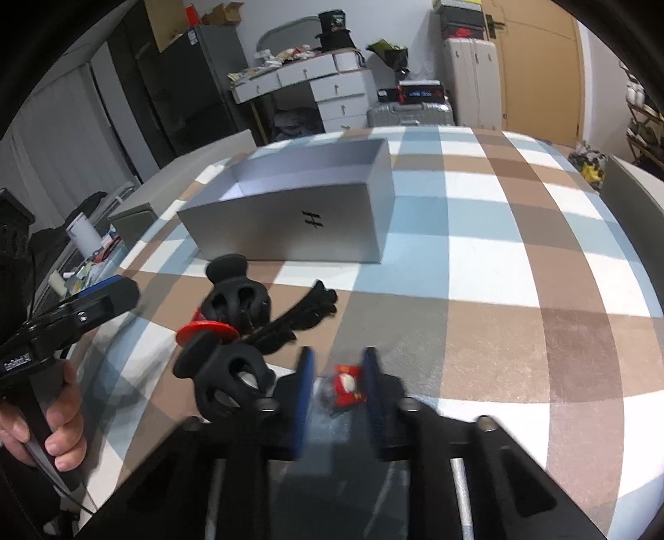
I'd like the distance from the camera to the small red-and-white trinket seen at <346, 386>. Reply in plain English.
The small red-and-white trinket seen at <346, 386> is at a depth of 0.114 m.
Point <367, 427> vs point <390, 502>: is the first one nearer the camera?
No
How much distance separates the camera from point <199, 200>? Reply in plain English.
The distance between the lens and point <199, 200> is 0.220 m.
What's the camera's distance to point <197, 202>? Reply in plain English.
The camera's distance to point <197, 202> comes out to 0.217 m.
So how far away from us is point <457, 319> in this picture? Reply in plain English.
Relative to the camera, point <457, 319> sits at a depth of 0.137 m.
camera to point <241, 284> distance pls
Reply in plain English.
Along the camera's viewing axis, point <241, 284> is 0.158 m out.
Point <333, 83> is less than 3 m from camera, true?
Yes
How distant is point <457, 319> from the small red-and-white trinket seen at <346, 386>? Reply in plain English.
The segment joining the small red-and-white trinket seen at <346, 386> and point <457, 319> has a length of 0.074 m.
